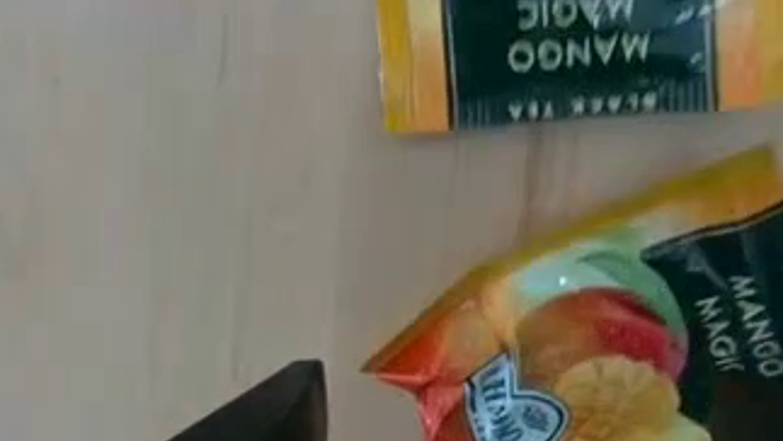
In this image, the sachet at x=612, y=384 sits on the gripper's right.
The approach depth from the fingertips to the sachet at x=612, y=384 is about 27 millimeters.
